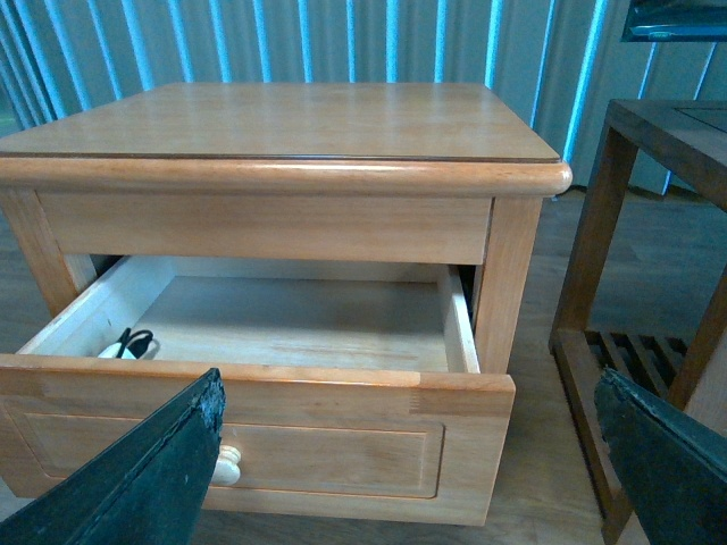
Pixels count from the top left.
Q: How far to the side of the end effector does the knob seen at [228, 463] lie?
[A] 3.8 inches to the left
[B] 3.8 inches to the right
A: A
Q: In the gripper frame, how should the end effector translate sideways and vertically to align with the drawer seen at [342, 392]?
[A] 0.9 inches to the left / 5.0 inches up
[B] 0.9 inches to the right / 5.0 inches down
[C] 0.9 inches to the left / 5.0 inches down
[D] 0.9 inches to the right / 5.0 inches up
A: C
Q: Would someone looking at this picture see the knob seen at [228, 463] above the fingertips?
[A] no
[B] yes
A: A
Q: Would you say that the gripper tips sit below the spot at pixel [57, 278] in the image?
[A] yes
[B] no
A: A
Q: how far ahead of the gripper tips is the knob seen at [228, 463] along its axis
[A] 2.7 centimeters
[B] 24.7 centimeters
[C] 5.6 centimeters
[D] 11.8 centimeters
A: D
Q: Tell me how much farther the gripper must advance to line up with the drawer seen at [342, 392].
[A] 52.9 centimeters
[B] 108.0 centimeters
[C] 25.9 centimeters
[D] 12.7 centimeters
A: D
